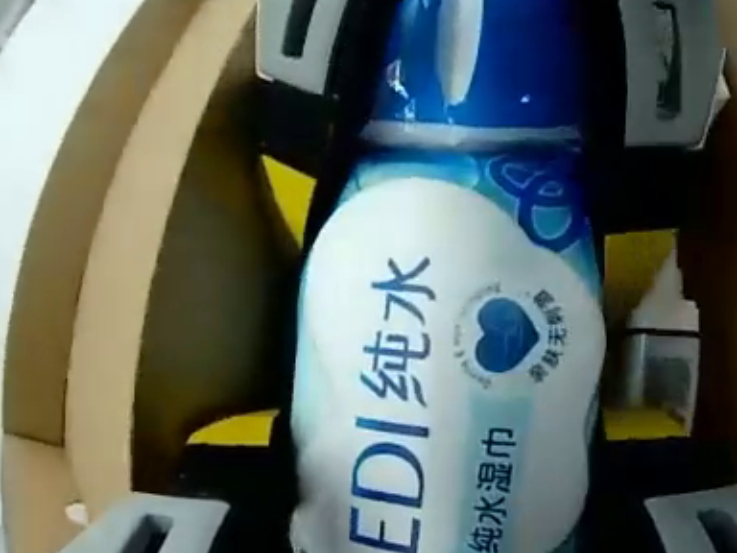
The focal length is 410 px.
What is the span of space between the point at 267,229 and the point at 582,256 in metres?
0.087

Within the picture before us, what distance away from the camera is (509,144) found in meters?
0.092

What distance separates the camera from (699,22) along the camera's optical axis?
50 mm

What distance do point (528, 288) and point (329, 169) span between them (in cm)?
6.0

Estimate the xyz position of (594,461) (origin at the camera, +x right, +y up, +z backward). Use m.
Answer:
(0.050, -0.045, -0.077)

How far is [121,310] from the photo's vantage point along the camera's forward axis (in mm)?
89

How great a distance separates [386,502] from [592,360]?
59 millimetres

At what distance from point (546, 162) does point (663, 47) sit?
42mm

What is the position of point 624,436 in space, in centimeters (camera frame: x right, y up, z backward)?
(5.7, -3.9, -7.6)

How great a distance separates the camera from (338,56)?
8.7 cm

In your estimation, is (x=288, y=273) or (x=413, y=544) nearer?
(x=413, y=544)

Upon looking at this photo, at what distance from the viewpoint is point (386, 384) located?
0.092 metres

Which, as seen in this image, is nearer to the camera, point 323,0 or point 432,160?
point 323,0

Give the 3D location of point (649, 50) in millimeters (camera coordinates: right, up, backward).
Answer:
(56, 45, -59)

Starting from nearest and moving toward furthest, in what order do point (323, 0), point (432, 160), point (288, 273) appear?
1. point (323, 0)
2. point (432, 160)
3. point (288, 273)

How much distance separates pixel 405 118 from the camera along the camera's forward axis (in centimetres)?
10.0

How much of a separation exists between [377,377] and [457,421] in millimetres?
21

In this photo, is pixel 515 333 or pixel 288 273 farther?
pixel 288 273

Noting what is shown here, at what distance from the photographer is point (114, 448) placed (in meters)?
0.079

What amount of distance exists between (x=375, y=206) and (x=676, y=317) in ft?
0.335

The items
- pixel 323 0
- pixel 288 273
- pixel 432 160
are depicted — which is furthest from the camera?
pixel 288 273

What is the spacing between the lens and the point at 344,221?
0.340 ft

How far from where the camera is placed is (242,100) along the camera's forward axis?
0.099 metres
